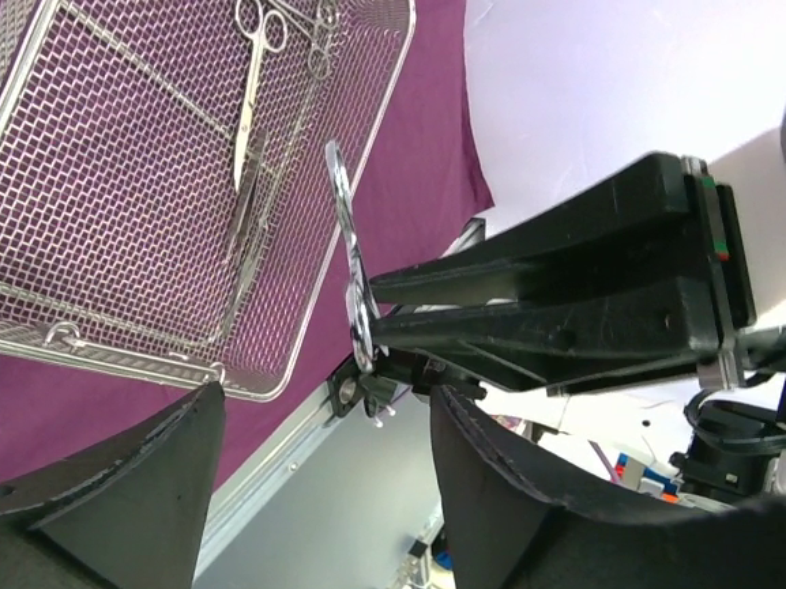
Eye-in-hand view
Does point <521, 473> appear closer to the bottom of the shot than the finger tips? Yes.
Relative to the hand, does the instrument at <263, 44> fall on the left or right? Left.
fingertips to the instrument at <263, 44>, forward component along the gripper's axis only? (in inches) 13.2 in.
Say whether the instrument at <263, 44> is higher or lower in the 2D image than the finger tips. Higher.
